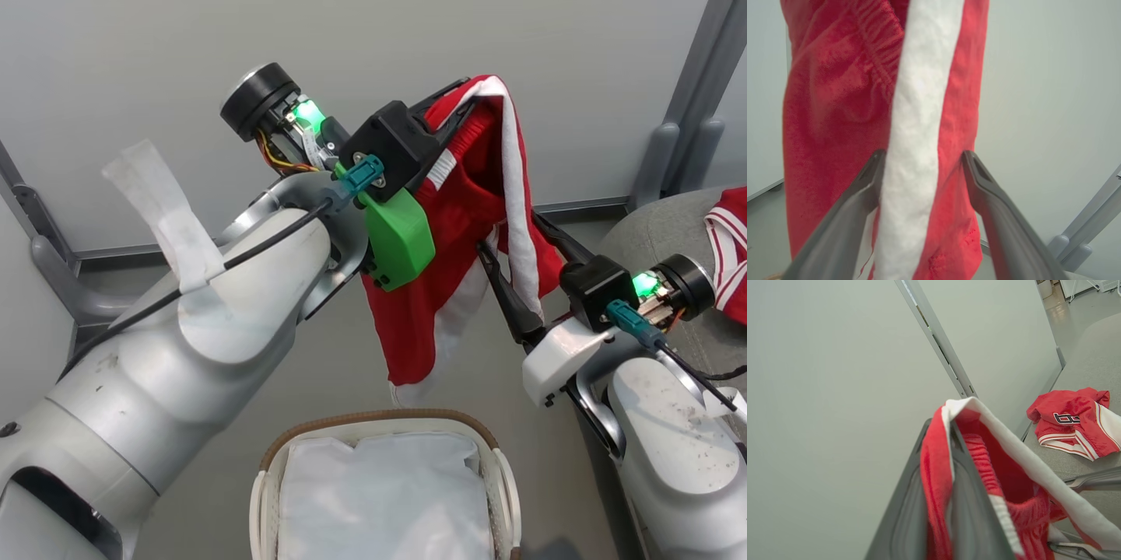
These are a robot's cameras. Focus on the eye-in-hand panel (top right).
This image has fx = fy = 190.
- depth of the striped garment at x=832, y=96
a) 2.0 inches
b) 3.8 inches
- b
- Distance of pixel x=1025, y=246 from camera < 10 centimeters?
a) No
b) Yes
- b
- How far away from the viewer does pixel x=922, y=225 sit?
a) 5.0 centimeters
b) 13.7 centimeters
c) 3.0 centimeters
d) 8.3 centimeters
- d
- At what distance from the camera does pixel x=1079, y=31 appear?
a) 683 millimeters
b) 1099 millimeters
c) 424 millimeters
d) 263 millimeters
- c
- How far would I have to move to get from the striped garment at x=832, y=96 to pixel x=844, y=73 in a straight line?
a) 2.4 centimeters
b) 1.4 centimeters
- b
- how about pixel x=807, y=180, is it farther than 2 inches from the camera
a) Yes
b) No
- a
